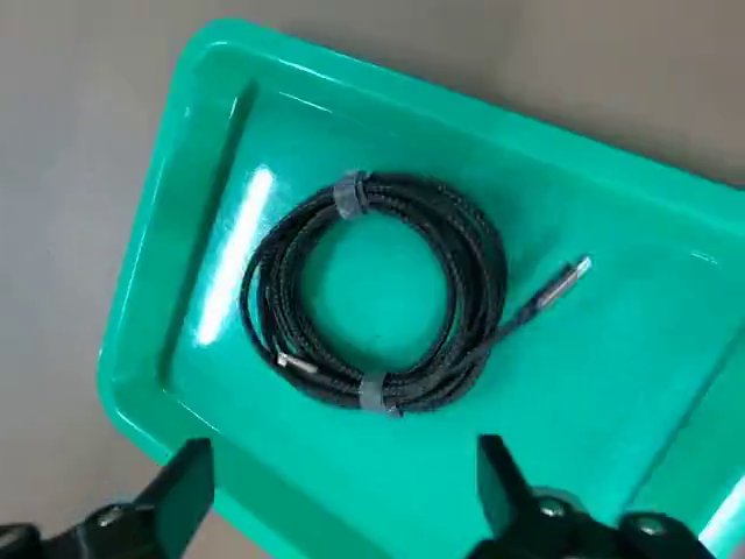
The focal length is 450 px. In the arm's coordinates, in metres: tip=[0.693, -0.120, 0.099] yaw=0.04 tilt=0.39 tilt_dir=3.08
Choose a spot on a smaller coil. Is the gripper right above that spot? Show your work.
Smaller coil: at (477, 280)
Spot straight below the gripper: (411, 382)
Offset right in the image ≈ 0.031 m
Offset up in the image ≈ 0.051 m
Image right, in the arm's axes = (cos(yaw), sin(yaw)) = (cos(0.04), sin(0.04)) = (0.999, 0.040)
Image up, in the arm's axes = (-sin(yaw), cos(yaw)) = (-0.040, 0.999)
Move = offset right × image right + offset up × image up = 0.031 × (0.999, 0.040) + 0.051 × (-0.040, 0.999) = (0.029, 0.052) m
Target = tip + move = (0.693, -0.120) + (0.029, 0.052) = (0.722, -0.068) m
Length of the move = √(0.029² + 0.052²) = 0.060 m
Lined up (within 0.02 m)? 0.060 ≥ 0.02, so no
